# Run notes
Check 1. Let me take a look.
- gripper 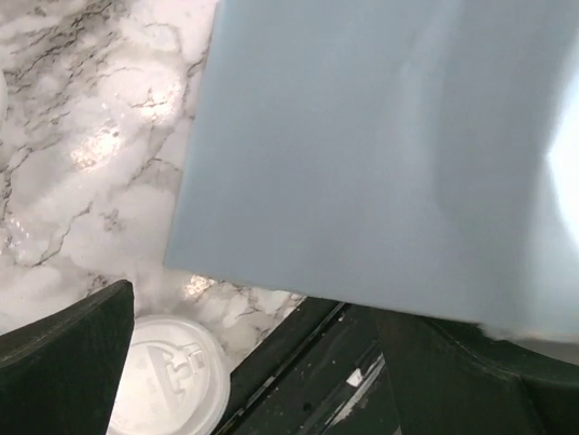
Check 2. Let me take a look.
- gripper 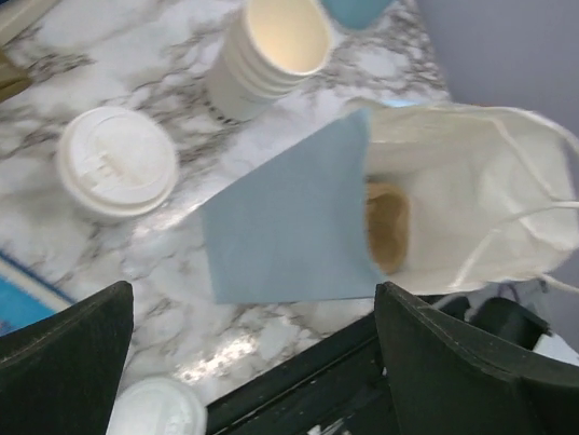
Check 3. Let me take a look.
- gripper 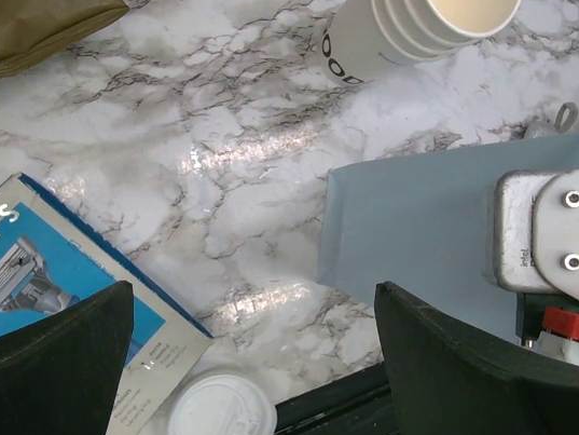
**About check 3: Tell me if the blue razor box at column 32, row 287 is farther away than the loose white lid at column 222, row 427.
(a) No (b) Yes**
a

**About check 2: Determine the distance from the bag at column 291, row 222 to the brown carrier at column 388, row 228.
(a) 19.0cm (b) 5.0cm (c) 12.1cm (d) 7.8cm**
a

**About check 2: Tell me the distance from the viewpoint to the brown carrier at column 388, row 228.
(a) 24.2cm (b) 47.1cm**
b

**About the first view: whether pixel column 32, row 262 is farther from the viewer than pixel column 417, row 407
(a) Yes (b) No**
a

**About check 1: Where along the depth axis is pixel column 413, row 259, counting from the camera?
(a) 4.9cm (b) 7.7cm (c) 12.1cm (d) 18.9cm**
c

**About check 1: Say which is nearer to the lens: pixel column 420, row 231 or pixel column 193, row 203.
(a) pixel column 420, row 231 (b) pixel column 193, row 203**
a

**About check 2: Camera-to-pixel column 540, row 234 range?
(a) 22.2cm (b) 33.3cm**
b

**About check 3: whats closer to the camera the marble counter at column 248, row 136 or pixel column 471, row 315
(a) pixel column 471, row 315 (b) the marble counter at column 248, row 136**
a

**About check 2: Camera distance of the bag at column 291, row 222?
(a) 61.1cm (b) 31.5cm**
b

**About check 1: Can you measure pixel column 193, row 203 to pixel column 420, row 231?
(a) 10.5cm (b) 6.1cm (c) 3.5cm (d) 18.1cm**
d

